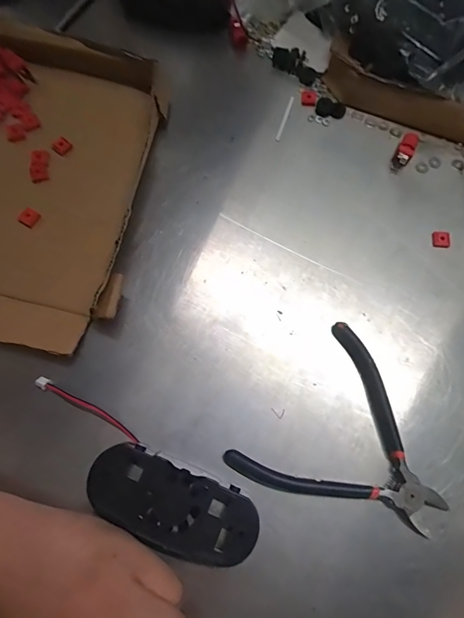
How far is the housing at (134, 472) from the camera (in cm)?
26.5
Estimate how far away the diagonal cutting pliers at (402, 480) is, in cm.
27.2
